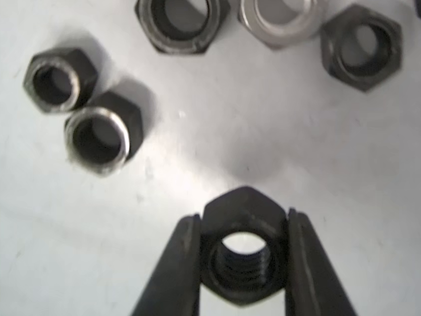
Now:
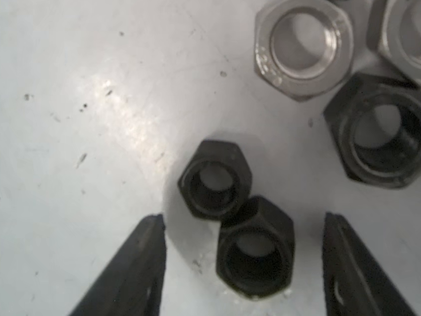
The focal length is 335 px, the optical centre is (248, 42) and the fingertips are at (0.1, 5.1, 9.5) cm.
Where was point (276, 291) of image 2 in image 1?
[119, 164]
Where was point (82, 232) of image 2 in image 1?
out of view
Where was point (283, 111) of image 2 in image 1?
[111, 10]
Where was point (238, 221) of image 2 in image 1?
[80, 111]
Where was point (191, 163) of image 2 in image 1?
[32, 68]
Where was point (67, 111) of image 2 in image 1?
out of view
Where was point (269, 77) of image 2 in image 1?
out of view
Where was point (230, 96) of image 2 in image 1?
[66, 6]
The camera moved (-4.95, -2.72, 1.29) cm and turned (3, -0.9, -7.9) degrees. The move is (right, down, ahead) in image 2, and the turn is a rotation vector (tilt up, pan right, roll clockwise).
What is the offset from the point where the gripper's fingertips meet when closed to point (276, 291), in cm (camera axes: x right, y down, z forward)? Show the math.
Same point in image 1: (119, 164)
Lens distortion: small
Corrected for the turn = (119, 164) rotated by (-3, 0.9, 7.9) degrees = (106, 164)
Shift in x = 106 - 276 = -170 px
Pixels from centre = 106 - 248 = -142 px
Depth = (focal length * move right - pixels from centre * move ahead) / shift = (335 * (-4.95) - (-142) * 1.29) / (-170) = (-1658.25 - (-183.18)) / (-170) = -1475.07 / (-170) = 8.7 cm
Right of the camera ≈ 0.7 cm
Down from the camera ≈ 6.0 cm
Offset = (right, down, depth) - fingertips = (0.7, 6.0, 8.7) - (0.1, 5.1, 9.5) = (0.6, 0.9, -0.8) cm
If I closed now, would that point be between the fingertips? yes
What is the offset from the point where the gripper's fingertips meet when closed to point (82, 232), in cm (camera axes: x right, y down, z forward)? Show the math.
Same point in image 1: out of view, so can't triangulate
Estimated depth ≈ 10.2 cm
Right of the camera ≈ -5.1 cm
Down from the camera ≈ 5.4 cm
Offset = (right, down, depth) - fingertips = (-5.1, 5.4, 10.2) - (0.1, 5.1, 9.5) = (-5.2, 0.3, 0.7) cm
If I closed now, would that point be between the fingertips? no
